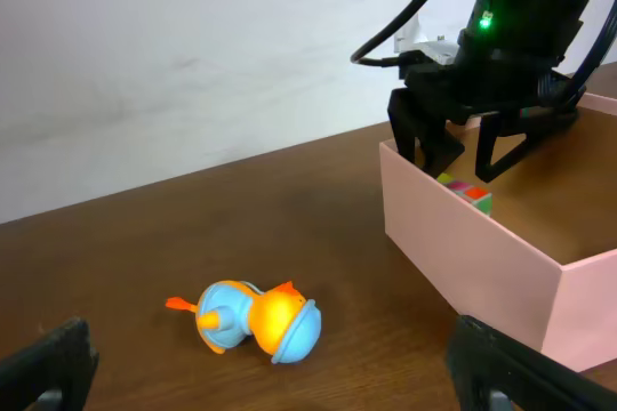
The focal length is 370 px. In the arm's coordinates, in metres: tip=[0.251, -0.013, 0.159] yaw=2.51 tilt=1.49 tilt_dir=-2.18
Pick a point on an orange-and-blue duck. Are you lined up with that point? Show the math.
Orange-and-blue duck: pixel (255, 320)
Going straight down, the gripper lands: below the image
Gap right in the image ≈ -0.042 m
Gap up in the image ≈ 0.125 m
Image right, in the arm's axes = (cos(yaw), sin(yaw)) = (cos(2.51), sin(2.51)) = (-0.807, 0.590)
Image up, in the arm's axes = (-sin(yaw), cos(yaw)) = (-0.590, -0.807)
Move = gap right * image right + gap up * image up = -0.042 * (-0.807, 0.590) + 0.125 * (-0.590, -0.807) = (-0.040, -0.126) m
Goal = tip + move = (0.251, -0.013) + (-0.040, -0.126) = (0.211, -0.139) m
Length of the move = sqrt((-0.040)^2 + (-0.126)^2) = 0.132 m
Lined up (within 0.02 m)? 0.132 >= 0.02, so no
